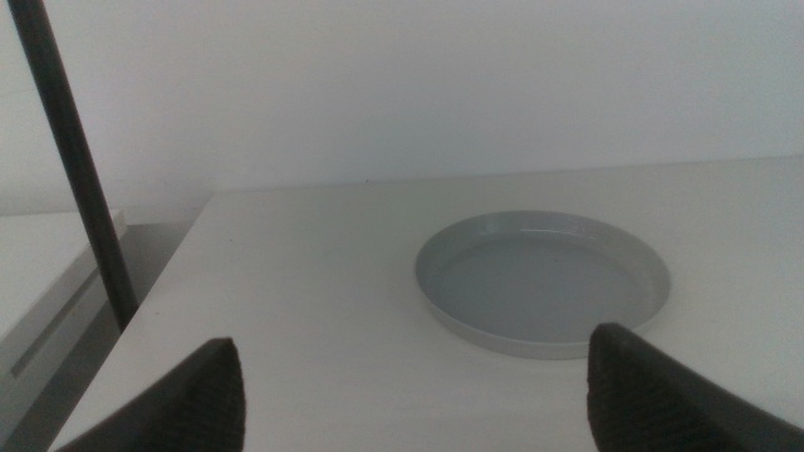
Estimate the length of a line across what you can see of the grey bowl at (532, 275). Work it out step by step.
Real size ≈ 18.2 cm
Opposite edges: (420, 285), (668, 285)
Size in pixels = 668 - 420 = 248 px
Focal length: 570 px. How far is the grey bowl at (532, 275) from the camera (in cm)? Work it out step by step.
Distance from the camera = focal length * real size / size in pixels = 570 * 18.2 / 248 = 41.8 cm
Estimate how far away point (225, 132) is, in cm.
62.0
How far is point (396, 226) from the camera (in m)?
0.55
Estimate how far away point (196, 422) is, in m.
0.09
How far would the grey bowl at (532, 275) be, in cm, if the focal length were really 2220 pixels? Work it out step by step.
Distance from the camera = focal length * real size / size in pixels = 2220 * 18.2 / 248 = 162.9 cm
